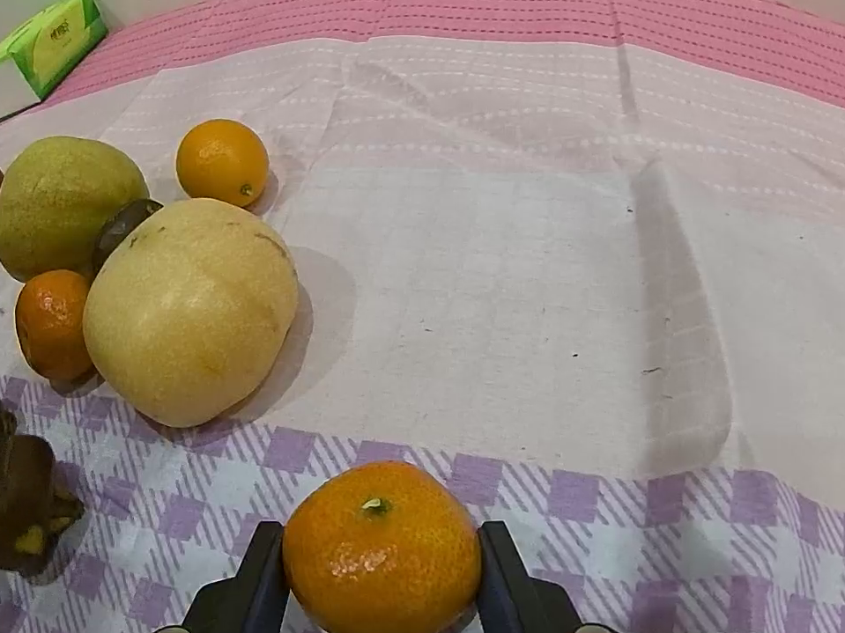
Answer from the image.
> With y measured upward from the image's bottom edge, which of the orange near (380,546) or the fruit near (189,312) comes first when sorting by y descending?
the fruit
> Looking from the camera, on which side of the fruit near (189,312) would you fail to find the orange near (380,546), left or right?
left
> If a banner gradually covered the image from the top down, which of the orange near (380,546) or the fruit near (189,312) would be hidden first?
the fruit
> Does nudging the orange near (380,546) toward the right edge of the picture mean closing in on the fruit near (189,312) sideways?
no
